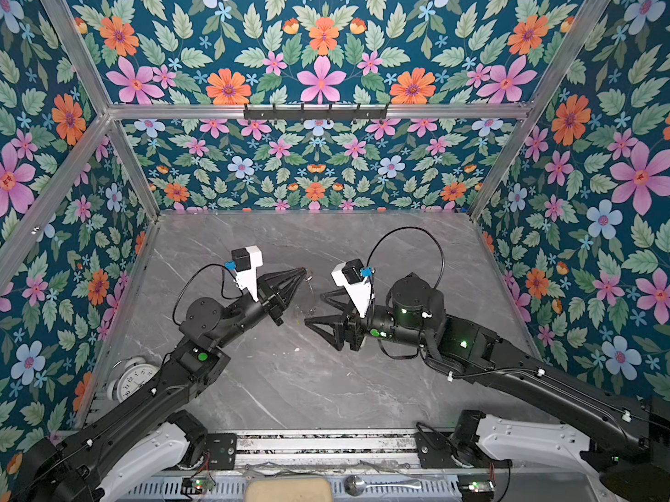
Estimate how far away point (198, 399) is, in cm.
83.4
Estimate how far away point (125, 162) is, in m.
1.068
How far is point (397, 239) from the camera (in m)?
1.155
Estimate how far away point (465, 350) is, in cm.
48.1
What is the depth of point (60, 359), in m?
0.809
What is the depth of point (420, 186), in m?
1.190
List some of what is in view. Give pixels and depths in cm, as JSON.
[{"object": "black hook rack", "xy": [331, 113], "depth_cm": 94.0}, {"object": "aluminium frame horizontal bar back", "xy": [115, 113], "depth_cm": 94.5}]
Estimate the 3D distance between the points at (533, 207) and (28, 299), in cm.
130.2
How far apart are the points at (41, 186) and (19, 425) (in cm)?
50.2
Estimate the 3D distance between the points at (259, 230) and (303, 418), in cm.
61.2
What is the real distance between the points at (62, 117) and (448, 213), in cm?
122.5
